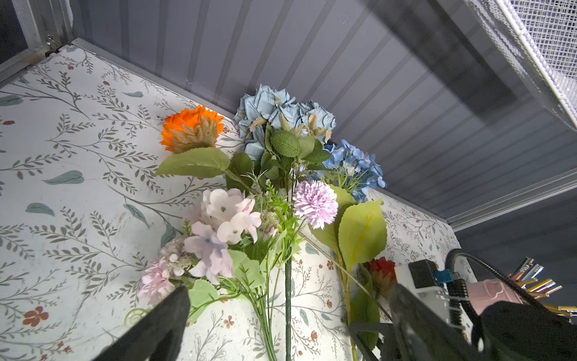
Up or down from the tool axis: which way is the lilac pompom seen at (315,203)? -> Down.
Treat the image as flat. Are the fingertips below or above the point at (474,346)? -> Above.
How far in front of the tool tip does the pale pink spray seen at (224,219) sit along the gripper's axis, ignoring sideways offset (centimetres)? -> Approx. 9.8 cm.
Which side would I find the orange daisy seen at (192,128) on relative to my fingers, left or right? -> Left.
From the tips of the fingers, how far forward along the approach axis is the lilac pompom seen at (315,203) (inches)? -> Approx. 6.1 in.
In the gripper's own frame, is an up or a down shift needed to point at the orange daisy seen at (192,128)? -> Up.
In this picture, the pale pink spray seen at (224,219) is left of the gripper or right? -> Left.
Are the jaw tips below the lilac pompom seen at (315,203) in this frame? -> Yes.
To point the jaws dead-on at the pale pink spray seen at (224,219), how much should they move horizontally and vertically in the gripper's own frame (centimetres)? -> Left by 6.0 cm, down by 3.1 cm.
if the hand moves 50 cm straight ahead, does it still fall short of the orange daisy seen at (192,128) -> No.
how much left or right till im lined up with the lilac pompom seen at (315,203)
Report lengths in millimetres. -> Right by 36 mm.
